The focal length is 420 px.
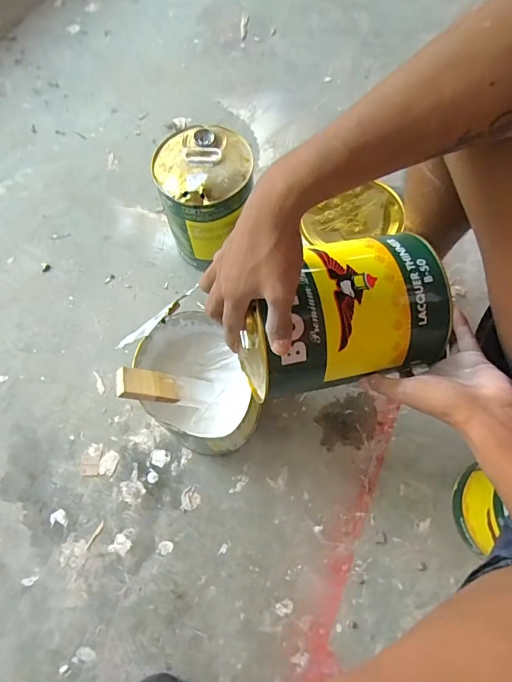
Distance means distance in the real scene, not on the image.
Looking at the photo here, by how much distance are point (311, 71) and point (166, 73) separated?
36.7 centimetres

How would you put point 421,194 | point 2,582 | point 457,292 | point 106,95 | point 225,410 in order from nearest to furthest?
point 421,194 < point 225,410 < point 2,582 < point 457,292 < point 106,95

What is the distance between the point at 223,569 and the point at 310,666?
0.572 ft

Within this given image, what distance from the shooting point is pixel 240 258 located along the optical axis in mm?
369

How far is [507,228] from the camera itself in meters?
0.36

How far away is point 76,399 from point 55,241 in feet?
1.16

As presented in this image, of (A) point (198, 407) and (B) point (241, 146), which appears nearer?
(A) point (198, 407)

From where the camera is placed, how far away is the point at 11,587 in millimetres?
650

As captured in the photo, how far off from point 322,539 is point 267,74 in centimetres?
106.9

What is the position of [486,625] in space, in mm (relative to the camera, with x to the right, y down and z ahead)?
(163, 201, 300)

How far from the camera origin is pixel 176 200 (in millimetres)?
665

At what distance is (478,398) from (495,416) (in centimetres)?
2.0

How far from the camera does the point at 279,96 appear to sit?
104.8 centimetres

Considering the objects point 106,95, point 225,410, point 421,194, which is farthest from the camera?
point 106,95

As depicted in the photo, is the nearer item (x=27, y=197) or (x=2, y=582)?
(x=2, y=582)

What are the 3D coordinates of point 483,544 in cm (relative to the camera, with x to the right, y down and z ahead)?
(32.7, 29.2, 60.8)

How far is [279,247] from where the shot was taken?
345 mm

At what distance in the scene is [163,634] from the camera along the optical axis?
62.1cm

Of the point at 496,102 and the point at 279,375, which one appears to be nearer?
the point at 496,102

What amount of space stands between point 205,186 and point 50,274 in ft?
1.33

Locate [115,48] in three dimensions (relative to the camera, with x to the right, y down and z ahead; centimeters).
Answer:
(-37.3, -77.9, 112.7)

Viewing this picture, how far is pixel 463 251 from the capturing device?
810 mm

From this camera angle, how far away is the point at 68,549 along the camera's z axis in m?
0.67
